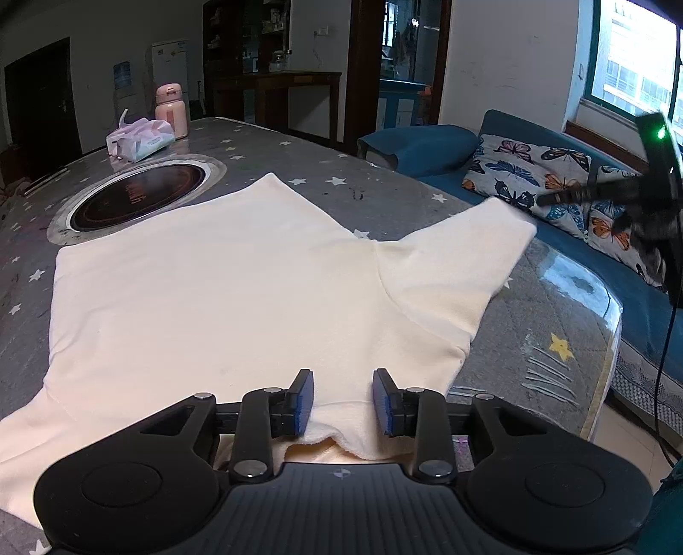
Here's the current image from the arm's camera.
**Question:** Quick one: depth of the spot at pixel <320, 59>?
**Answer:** 211.0 centimeters, roughly.

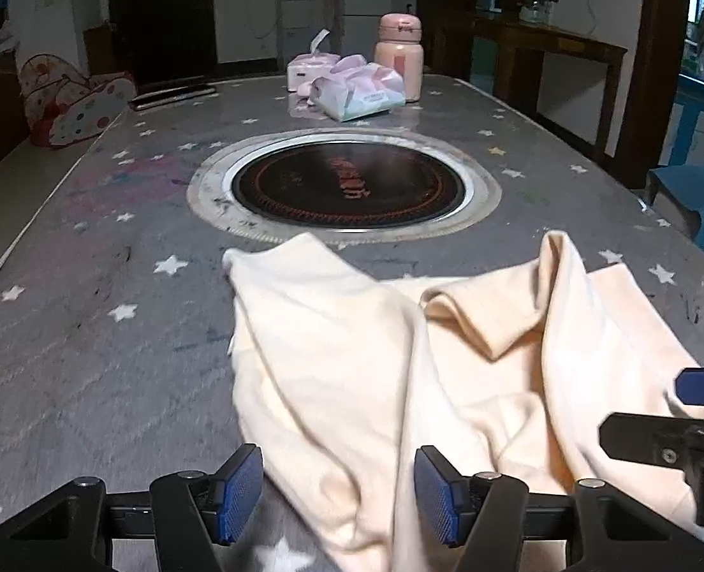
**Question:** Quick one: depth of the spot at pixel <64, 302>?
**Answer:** 30.3 centimeters, roughly.

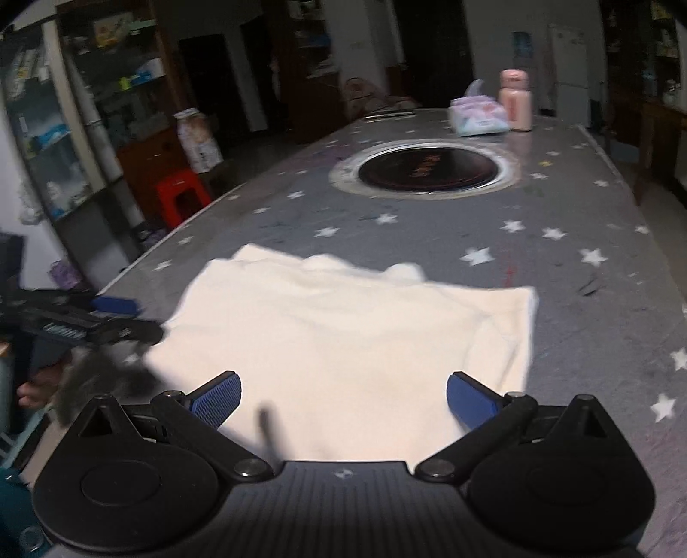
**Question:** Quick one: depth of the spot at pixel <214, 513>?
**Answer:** 4.2 centimeters, roughly.

